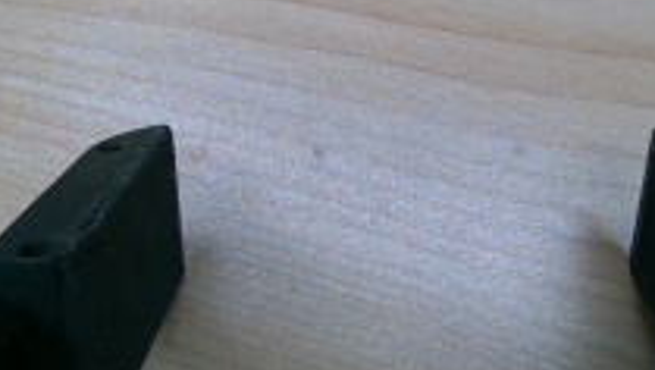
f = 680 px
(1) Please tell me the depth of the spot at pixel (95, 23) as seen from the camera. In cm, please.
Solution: About 12.6 cm.
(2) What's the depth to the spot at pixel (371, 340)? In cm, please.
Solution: About 10.0 cm.
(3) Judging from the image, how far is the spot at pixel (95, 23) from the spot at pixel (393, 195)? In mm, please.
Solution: About 64 mm.
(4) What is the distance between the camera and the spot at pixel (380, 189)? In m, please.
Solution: About 0.110 m.
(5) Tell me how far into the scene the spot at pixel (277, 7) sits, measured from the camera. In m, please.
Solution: About 0.127 m.
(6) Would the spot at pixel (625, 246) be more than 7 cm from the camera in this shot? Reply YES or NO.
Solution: YES.
